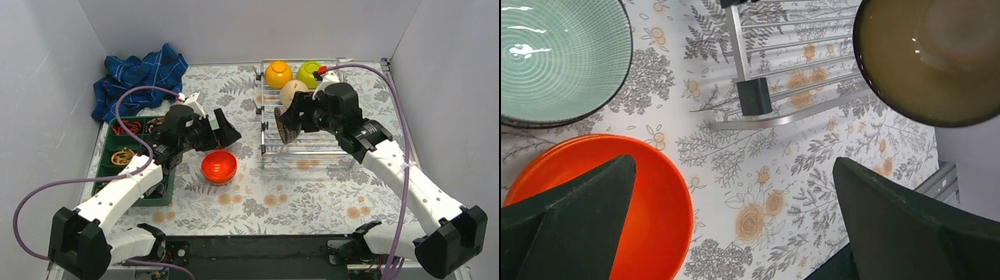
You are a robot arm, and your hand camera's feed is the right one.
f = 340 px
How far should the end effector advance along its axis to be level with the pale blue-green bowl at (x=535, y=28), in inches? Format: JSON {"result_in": 4}
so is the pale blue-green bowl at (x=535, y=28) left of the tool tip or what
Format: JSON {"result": true}
